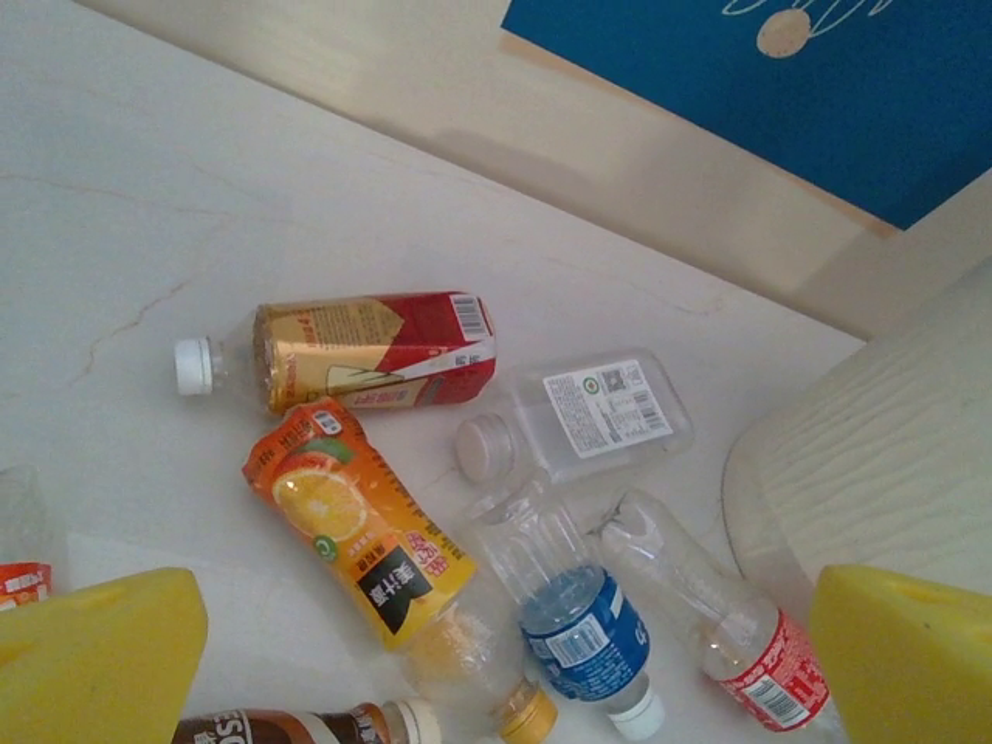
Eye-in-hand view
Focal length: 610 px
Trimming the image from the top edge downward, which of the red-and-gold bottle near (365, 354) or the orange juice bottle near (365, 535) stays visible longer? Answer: the orange juice bottle
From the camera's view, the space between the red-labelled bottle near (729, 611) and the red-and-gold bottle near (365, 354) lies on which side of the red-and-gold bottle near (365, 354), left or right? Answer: right
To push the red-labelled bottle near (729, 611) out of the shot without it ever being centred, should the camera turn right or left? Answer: left
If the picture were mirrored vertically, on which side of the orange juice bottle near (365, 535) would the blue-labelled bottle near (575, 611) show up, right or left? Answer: right
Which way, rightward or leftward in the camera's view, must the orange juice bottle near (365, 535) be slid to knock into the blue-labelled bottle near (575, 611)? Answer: rightward
